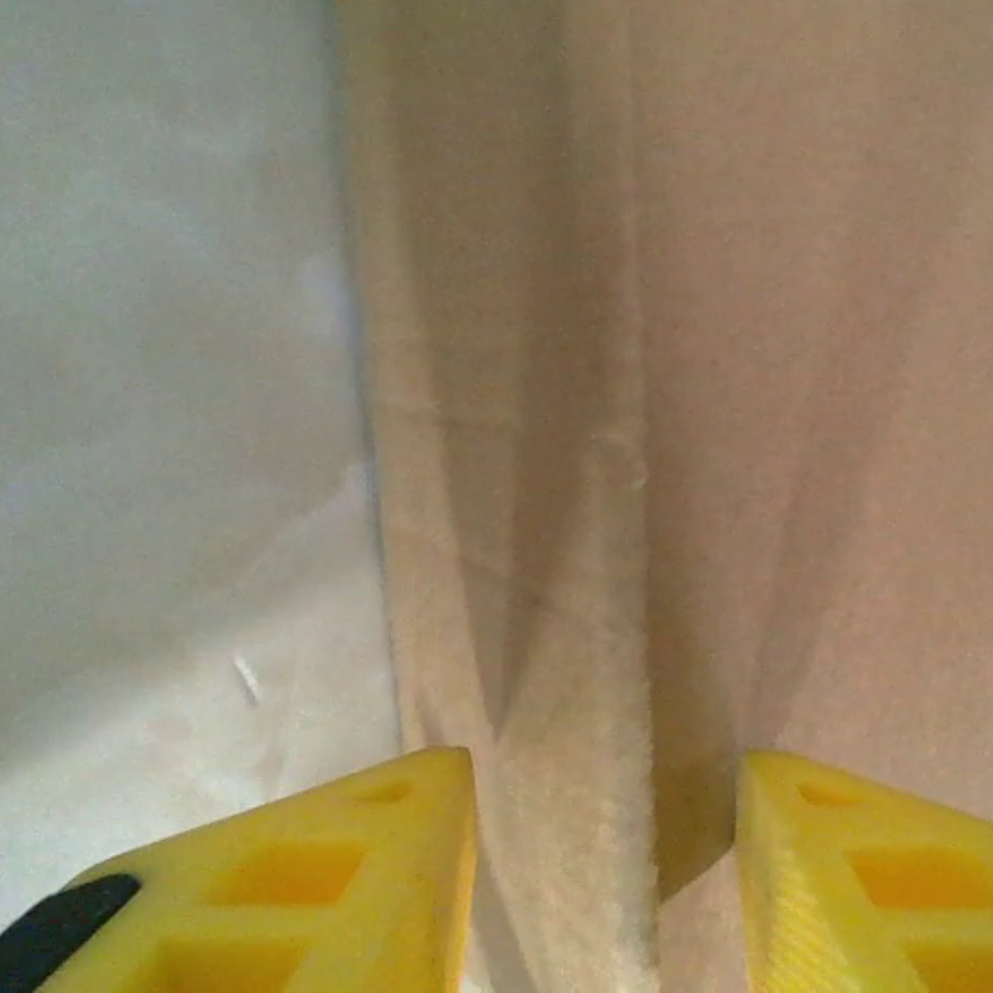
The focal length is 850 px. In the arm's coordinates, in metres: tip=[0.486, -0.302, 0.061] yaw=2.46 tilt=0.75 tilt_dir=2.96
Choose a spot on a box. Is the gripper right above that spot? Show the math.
Box: at (849, 389)
Spot straight below the gripper: (603, 791)
Error right in the picture ~ 0.039 m
Error up in the picture ~ 0.044 m
Picture right, in the arm's axes = (cos(yaw), sin(yaw)) = (cos(2.46), sin(2.46)) = (-0.777, 0.630)
Picture up, in the arm's axes = (-sin(yaw), cos(yaw)) = (-0.630, -0.777)
Move = error right * picture right + error up * picture up = 0.039 * (-0.777, 0.630) + 0.044 * (-0.630, -0.777) = (-0.058, -0.010) m
Goal = tip + move = (0.486, -0.302) + (-0.058, -0.010) = (0.428, -0.312) m
Distance to move = sqrt((-0.058)**2 + (-0.010)**2) = 0.059 m
Lined up (within 0.02 m)? 0.059 >= 0.02, so no
